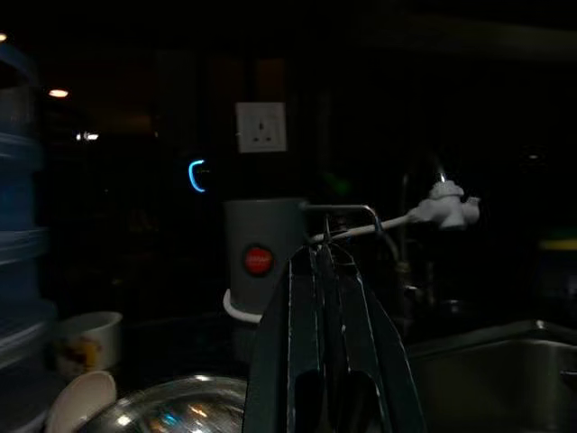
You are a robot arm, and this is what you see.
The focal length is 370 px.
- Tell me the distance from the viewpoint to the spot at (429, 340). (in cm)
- About 62.5 cm
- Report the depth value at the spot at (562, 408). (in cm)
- About 60.4 cm
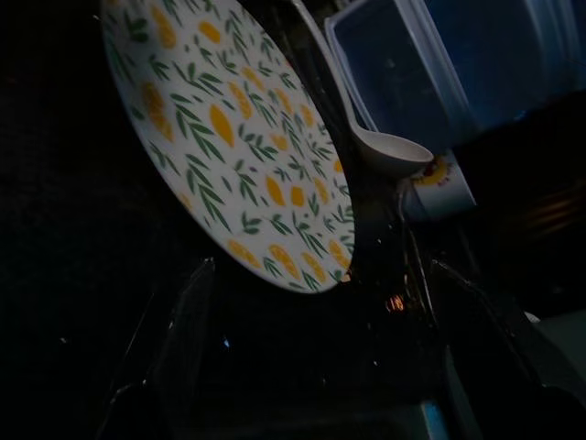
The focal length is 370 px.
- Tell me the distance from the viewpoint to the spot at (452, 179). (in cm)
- About 45.1 cm
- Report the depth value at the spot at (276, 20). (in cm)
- About 32.6 cm
